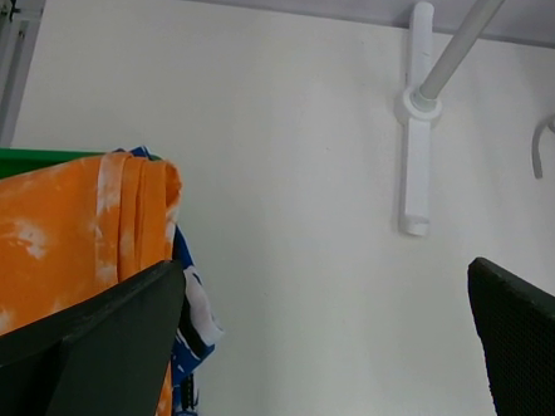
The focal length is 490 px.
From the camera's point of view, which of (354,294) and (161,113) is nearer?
(354,294)

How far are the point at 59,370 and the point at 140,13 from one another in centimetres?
63.6

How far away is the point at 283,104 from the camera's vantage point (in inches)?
24.12

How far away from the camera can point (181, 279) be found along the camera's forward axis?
0.506 ft

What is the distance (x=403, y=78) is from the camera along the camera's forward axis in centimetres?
66.1

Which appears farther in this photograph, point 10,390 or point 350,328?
point 350,328

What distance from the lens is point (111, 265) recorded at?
1.144 feet

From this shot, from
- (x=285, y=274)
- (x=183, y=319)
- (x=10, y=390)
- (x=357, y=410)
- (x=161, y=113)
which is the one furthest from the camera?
(x=161, y=113)

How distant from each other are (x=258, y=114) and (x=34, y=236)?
30.4 cm

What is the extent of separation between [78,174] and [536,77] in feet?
2.134

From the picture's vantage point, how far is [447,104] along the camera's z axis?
25.78 inches

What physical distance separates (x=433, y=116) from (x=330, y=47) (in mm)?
172

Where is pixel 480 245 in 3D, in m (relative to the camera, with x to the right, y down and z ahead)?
(0.242, 0.045, 0.568)

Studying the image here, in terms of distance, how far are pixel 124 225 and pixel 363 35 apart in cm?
47.2

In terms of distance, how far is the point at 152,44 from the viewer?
0.623m

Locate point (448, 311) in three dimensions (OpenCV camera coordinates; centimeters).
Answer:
(18.9, 11.4, 52.8)

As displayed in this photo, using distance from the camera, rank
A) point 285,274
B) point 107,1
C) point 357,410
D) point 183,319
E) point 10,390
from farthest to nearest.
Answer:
point 107,1 → point 285,274 → point 357,410 → point 183,319 → point 10,390

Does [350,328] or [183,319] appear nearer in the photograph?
[183,319]

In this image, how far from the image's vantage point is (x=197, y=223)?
20.88 inches

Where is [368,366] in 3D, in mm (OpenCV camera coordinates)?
(92, 160, 490)

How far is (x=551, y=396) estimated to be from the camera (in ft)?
0.293

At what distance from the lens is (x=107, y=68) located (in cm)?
59.9

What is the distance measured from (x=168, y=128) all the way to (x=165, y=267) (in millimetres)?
456
